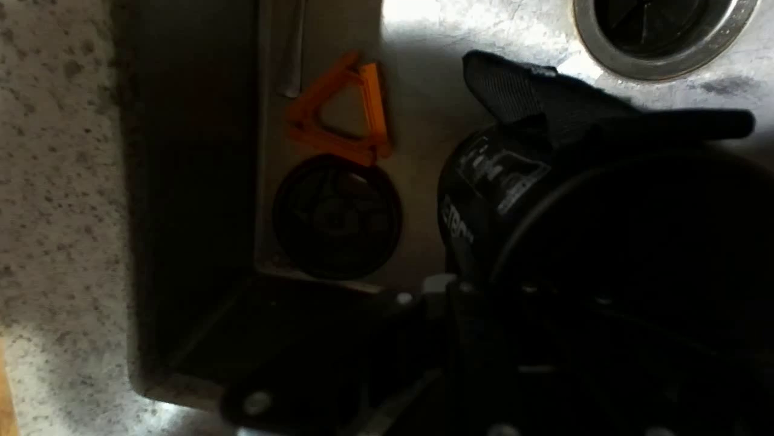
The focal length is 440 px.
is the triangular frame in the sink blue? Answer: No, the triangular frame is orange.
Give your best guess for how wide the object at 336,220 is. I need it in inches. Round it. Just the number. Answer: 4
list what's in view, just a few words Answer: Sink, drain, orange triangular piece, dark round lid-like item, utensil handle, speckled countertop, gripper
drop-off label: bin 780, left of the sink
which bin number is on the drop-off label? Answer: The label says bin 780.
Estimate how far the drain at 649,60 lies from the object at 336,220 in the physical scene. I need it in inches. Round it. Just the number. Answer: 10
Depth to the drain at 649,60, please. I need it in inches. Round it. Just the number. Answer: 12
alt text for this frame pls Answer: A dim wrist-camera view into a metal sink, with a black gripper in front of a few items lying on the bottom.
